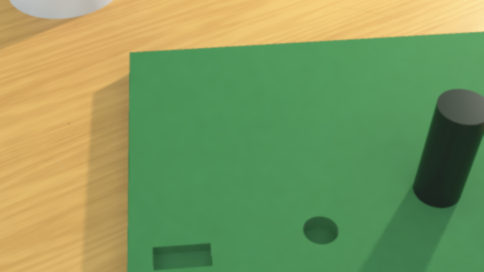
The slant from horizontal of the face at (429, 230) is 0 degrees.
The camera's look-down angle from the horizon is 45 degrees.
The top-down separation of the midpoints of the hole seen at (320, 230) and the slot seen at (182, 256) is 2 inches.
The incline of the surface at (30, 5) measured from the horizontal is 90 degrees.
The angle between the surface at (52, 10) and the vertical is 0 degrees.
